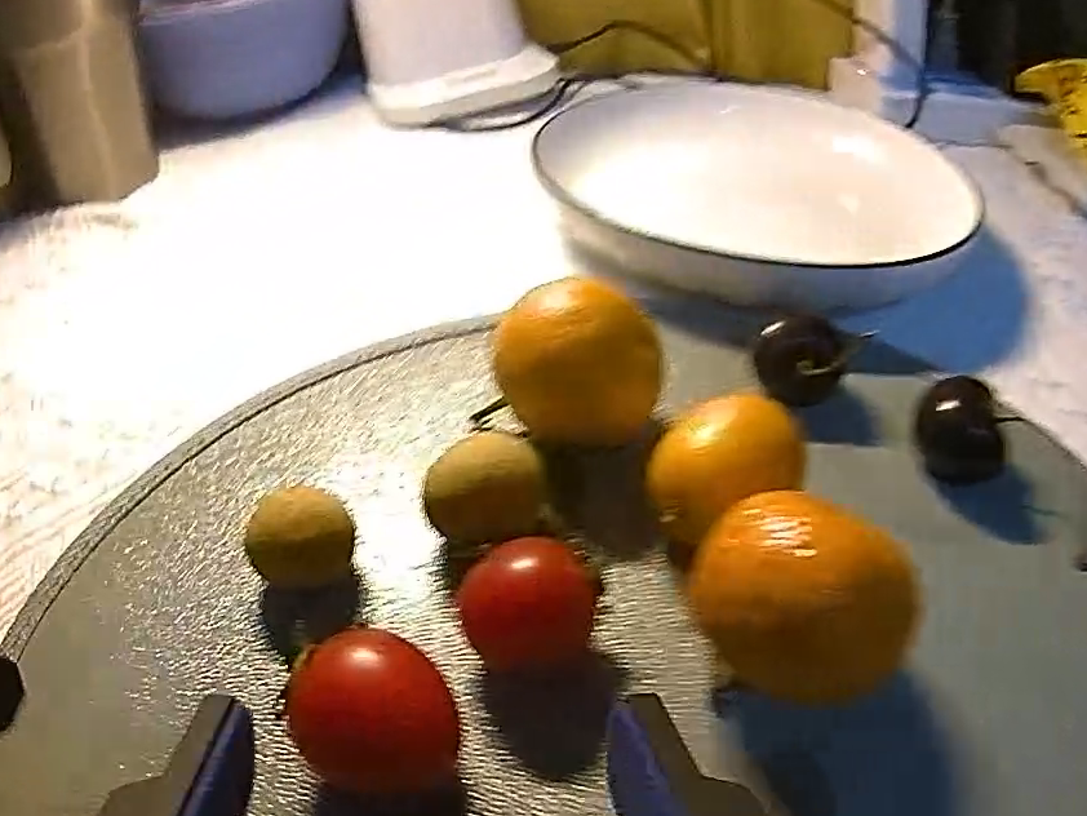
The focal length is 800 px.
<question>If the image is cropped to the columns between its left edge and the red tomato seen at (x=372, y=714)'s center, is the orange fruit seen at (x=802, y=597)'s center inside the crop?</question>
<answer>no</answer>
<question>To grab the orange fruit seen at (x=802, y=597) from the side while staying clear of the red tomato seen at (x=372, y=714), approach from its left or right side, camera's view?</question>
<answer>right</answer>
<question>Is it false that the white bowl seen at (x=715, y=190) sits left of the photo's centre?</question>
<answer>yes</answer>
